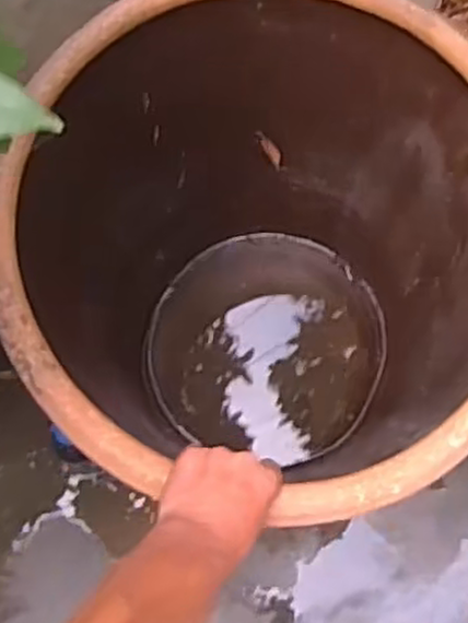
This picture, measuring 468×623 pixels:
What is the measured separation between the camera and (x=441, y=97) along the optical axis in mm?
840

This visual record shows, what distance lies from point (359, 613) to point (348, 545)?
0.307 feet

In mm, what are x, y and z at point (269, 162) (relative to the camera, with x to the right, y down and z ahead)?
(48, -202, 1038)

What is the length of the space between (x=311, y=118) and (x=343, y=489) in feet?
1.662

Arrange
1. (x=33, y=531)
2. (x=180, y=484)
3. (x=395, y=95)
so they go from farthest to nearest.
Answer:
(x=33, y=531) > (x=395, y=95) > (x=180, y=484)

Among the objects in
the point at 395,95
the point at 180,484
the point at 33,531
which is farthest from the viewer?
the point at 33,531

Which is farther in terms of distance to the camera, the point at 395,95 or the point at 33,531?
the point at 33,531

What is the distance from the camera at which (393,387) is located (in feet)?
3.622

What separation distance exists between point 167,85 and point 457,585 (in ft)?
2.693

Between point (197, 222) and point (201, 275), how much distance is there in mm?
726

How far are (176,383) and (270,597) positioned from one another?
0.837m

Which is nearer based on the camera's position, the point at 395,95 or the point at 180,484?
the point at 180,484

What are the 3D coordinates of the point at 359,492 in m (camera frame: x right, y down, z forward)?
(0.100, 0.143, 0.634)

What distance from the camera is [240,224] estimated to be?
46.51 inches

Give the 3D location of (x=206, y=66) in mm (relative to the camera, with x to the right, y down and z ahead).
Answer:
(-32, -290, 902)

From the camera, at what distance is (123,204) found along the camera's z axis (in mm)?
999

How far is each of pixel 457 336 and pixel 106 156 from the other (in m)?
0.472

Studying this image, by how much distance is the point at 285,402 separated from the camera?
2381 mm

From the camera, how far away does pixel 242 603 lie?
118.1cm

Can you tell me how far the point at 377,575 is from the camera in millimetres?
1182

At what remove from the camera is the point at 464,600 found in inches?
45.70

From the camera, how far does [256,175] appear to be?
1.081 meters
